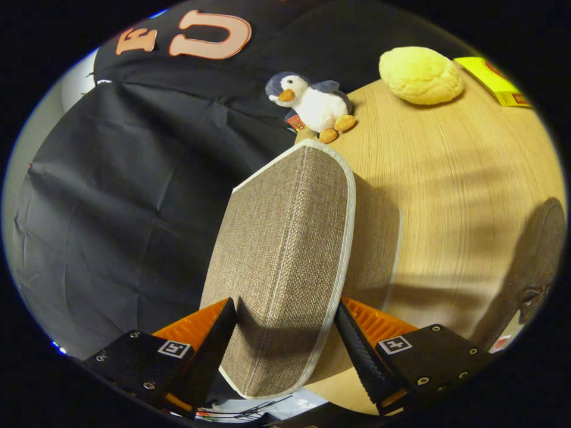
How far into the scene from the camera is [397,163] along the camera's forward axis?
26.9cm

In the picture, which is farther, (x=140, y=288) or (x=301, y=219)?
(x=140, y=288)

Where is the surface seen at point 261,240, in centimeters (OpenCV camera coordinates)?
(-1.8, 2.3, 14.6)

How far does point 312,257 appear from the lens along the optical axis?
12.0 centimetres

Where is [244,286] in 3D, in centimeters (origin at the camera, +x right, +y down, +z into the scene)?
(-3.3, 6.5, 14.1)

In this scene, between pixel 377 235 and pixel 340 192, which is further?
pixel 377 235

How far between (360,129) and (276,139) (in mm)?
544

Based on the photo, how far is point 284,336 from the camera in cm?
10.0

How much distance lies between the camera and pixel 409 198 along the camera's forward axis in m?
0.23

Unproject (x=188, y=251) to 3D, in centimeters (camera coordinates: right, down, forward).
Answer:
(-36.5, 15.8, 66.1)

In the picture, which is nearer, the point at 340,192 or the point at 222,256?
the point at 340,192

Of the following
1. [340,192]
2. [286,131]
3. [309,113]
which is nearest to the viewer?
[340,192]

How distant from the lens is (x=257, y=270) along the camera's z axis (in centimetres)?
13.4

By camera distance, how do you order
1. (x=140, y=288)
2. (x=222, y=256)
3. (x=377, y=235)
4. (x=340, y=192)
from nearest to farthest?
(x=340, y=192), (x=377, y=235), (x=222, y=256), (x=140, y=288)

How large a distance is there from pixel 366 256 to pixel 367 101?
428 millimetres

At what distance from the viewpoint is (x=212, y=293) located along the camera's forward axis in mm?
197

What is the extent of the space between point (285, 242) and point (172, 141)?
802mm

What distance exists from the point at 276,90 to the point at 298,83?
0.05 meters

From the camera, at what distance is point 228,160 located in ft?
2.56

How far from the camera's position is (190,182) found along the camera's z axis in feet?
2.27

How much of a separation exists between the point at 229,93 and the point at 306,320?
2.901ft

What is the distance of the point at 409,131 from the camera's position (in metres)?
0.26

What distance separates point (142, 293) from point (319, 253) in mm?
763
